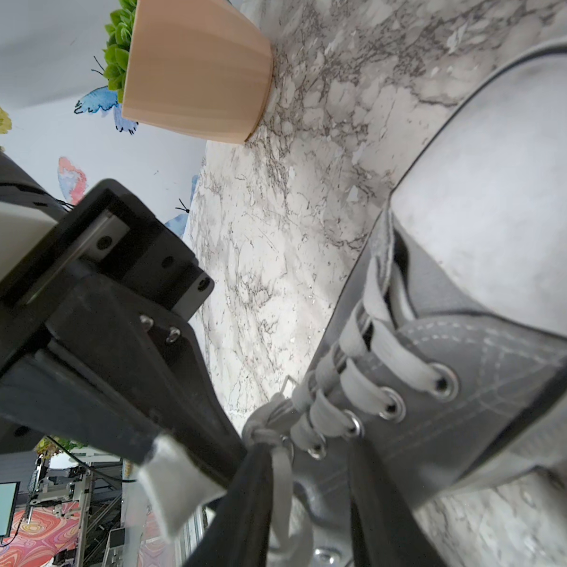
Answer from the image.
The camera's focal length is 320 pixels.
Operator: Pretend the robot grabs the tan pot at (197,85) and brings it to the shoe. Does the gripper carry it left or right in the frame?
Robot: right
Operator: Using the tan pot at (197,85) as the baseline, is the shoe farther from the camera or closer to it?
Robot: closer
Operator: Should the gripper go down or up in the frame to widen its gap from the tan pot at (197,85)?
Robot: down
